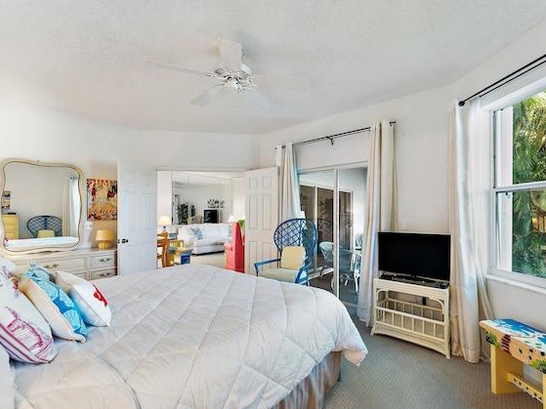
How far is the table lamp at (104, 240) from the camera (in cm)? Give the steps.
Edges: (104, 229), (104, 249)
Real span ≈ 26.9 cm
Span in pixels = 249 - 229 = 20 px
Focal length ≈ 280 px
Depth = focal length * real span / span in pixels = 280 * 26.9 / 20 = 376.6 cm
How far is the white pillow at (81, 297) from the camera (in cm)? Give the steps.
Edges: (64, 271), (105, 326)
Real span ≈ 35.7 cm
Span in pixels = sqrt((105 - 64)^2 + (326 - 271)^2) = 69 px
Depth = focal length * real span / span in pixels = 280 * 35.7 / 69 = 144.9 cm
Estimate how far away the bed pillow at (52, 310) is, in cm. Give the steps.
Edges: (31, 278), (80, 342)
Real span ≈ 36.2 cm
Span in pixels = sqrt((80 - 31)^2 + (342 - 278)^2) = 81 px
Depth = focal length * real span / span in pixels = 280 * 36.2 / 81 = 125.1 cm
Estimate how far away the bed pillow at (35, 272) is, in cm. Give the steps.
Edges: (26, 268), (51, 280)
Real span ≈ 14.9 cm
Span in pixels = sqrt((51 - 26)^2 + (280 - 268)^2) = 28 px
Depth = focal length * real span / span in pixels = 280 * 14.9 / 28 = 149.0 cm
